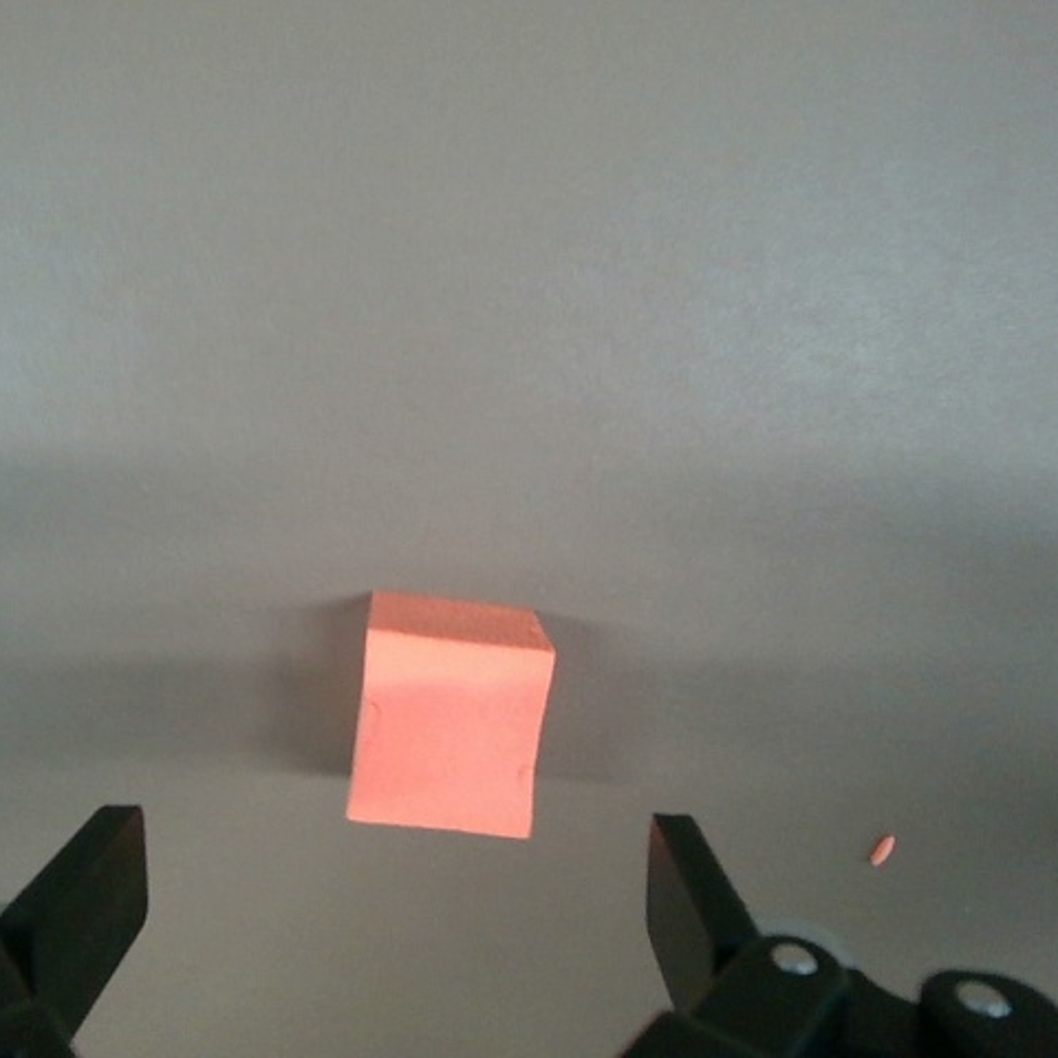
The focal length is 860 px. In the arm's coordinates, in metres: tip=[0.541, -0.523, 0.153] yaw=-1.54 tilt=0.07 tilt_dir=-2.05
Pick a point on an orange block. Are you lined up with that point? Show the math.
Orange block: pixel (457, 673)
Spot straight below the gripper: (400, 704)
Gap right in the picture: about 0.017 m
Gap up in the picture: about 0.009 m
Picture right, in the arm's axes = (cos(yaw), sin(yaw)) = (cos(-1.54), sin(-1.54)) = (0.031, -1.000)
Picture up, in the arm's axes = (-sin(yaw), cos(yaw)) = (1.000, 0.031)
Move = gap right * picture right + gap up * picture up = 0.017 * (0.031, -1.000) + 0.009 * (1.000, 0.031) = (0.010, -0.017) m
Goal = tip + move = (0.541, -0.523) + (0.010, -0.017) = (0.551, -0.540) m
Length of the move = sqrt(0.010^2 + (-0.017)^2) = 0.01972 m
Lined up (within 0.02 m)? 0.01972 < 0.02, so yes
